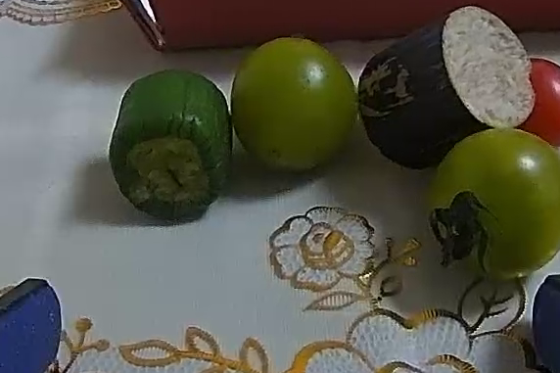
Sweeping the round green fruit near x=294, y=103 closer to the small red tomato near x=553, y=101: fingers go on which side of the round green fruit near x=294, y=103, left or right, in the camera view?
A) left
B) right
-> A
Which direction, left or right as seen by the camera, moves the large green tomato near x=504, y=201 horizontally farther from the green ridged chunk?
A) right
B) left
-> A
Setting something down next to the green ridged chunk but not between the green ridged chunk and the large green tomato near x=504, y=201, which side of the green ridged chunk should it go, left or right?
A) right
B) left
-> B
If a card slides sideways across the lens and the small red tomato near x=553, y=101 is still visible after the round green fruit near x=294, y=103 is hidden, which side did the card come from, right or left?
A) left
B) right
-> A
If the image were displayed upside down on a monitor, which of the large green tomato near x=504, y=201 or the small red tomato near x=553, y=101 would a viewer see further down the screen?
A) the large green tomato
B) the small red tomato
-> B
